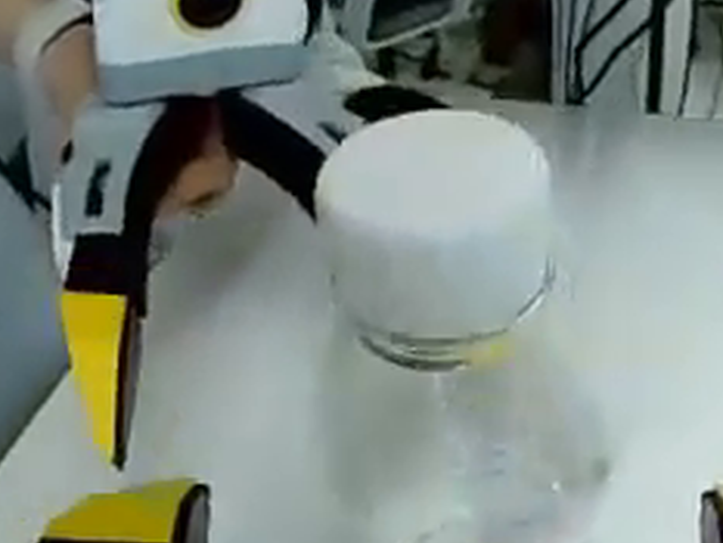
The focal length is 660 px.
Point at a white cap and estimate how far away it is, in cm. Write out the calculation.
Location: (432, 197)
Edges: (321, 226), (550, 226)
Apparent span = 550 − 321 = 229 px
True span ≈ 3.0 cm
Distance = focal length × true span ÷ apparent span = 660 × 3.0 ÷ 229 = 8.6 cm
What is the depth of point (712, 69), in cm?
214.7
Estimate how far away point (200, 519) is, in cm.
9.8
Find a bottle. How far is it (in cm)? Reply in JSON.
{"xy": [467, 435], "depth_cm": 9.8}
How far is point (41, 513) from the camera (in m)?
0.220
